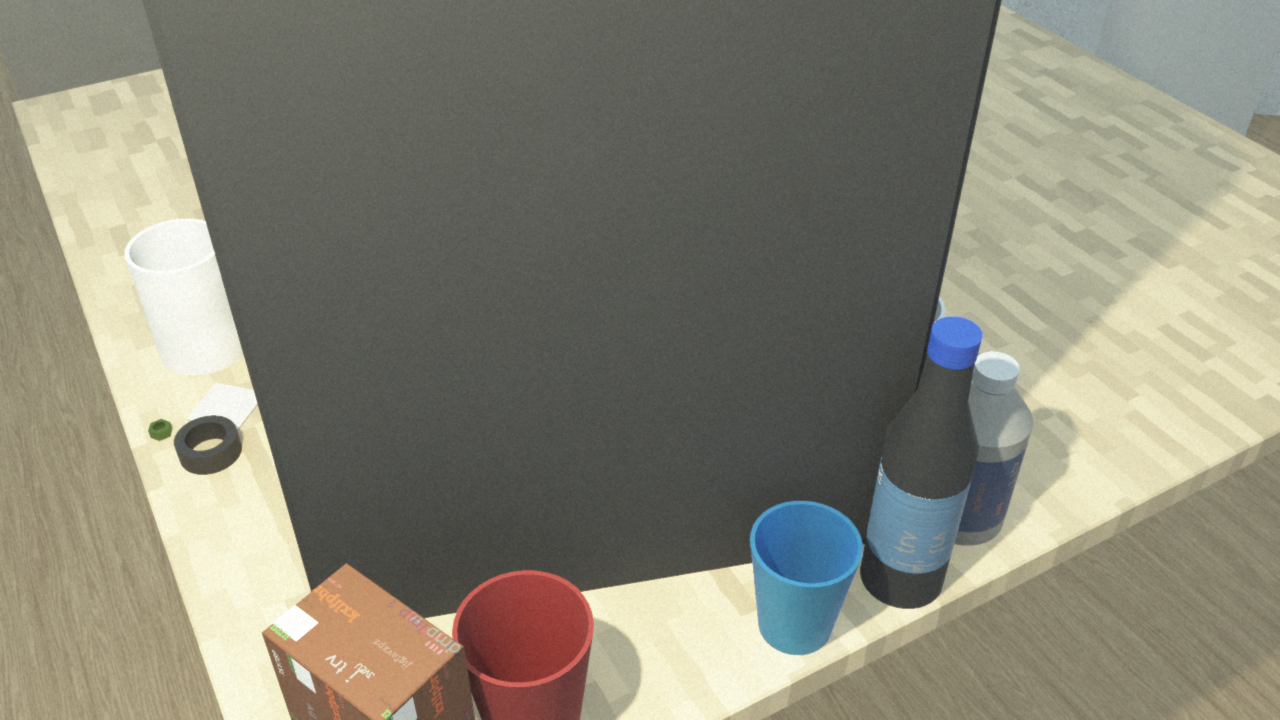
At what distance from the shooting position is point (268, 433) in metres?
0.705

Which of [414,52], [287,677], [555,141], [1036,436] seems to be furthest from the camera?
[1036,436]

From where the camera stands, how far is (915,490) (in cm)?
77.0

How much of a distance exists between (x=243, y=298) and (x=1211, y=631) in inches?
68.67

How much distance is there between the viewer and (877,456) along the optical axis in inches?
32.66

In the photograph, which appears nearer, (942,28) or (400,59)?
(400,59)

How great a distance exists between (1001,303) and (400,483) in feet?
2.042

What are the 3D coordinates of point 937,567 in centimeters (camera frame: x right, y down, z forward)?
(20.5, 14.3, 82.2)

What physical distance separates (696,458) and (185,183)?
74.8cm

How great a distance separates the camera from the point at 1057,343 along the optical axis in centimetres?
106.9

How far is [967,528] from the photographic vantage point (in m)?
0.879

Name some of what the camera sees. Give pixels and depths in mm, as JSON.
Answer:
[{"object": "mug", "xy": [184, 297], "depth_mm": 981}, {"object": "cup", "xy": [526, 646], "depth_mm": 768}]

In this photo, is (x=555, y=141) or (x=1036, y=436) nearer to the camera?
(x=555, y=141)

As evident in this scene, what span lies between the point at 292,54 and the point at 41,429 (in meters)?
1.951

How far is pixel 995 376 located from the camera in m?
0.810

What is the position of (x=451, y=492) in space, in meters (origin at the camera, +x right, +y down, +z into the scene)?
(-0.121, 0.085, 0.764)

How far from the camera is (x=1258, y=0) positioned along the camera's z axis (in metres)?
2.403

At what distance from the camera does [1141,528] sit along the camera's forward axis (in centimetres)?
205.3
